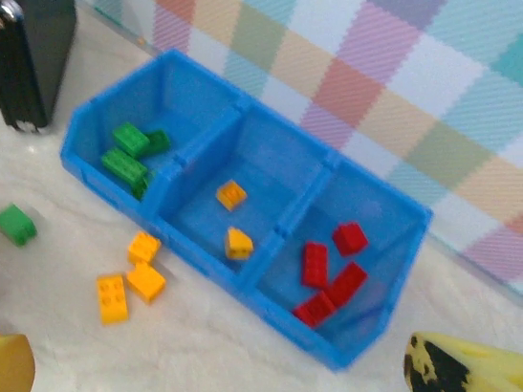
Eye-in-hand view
To guide a person at the camera from the small red plastic brick at (349, 239) to the green brick at (11, 222), do I say go right or left? Format: JSON -> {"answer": "left"}
If a gripper can open just wide enough to grasp the blue tray at (305, 188), can it open wide enough to grasp the small red plastic brick at (349, 239)? Format: JSON -> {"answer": "yes"}
Held at the same distance in front of a wrist camera, which would block more of the view, the small red plastic brick at (349, 239) or the blue tray at (305, 188)? Format: JSON -> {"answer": "the blue tray"}
Which direction, left or right in the image, do you nudge the green brick at (11, 222) to move it farther from the small red plastic brick at (349, 239)? Format: JSON -> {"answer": "left"}
